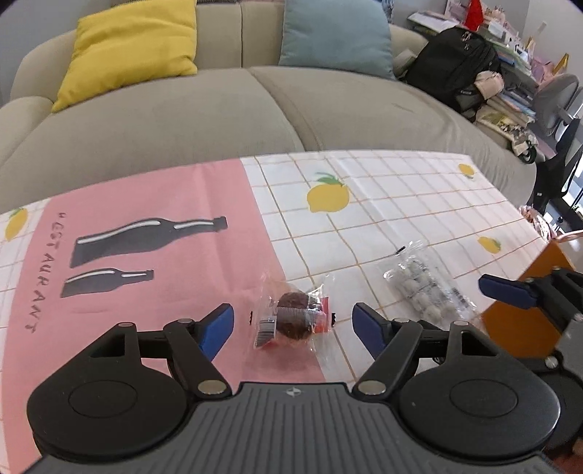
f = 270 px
[INFO] the yellow cushion located at column 135, row 48 compared to the beige sofa located at column 218, row 120, nearer: The beige sofa.
[INFO] the black backpack located at column 456, row 66/the tablecloth located at column 400, row 204 farther from lens: The black backpack.
[INFO] direct distance the black backpack located at column 456, row 66–the yellow cushion located at column 135, row 48: 106.9 cm.
[INFO] closest to lens, the spot at pixel column 70, row 279 or the spot at pixel column 117, row 58: The spot at pixel column 70, row 279.
[INFO] line length the pink panel located at column 164, row 226 to the beige sofa located at column 218, row 120: 26.9 cm.
[INFO] the pink panel located at column 164, row 226 depth (from camera): 25.6 cm.
[INFO] range the spot at pixel column 229, row 156 to the tablecloth located at column 400, row 204: 24.3 cm.
[INFO] point-to-point distance the spot at pixel column 117, row 58–the spot at pixel column 267, row 257: 74.5 cm.
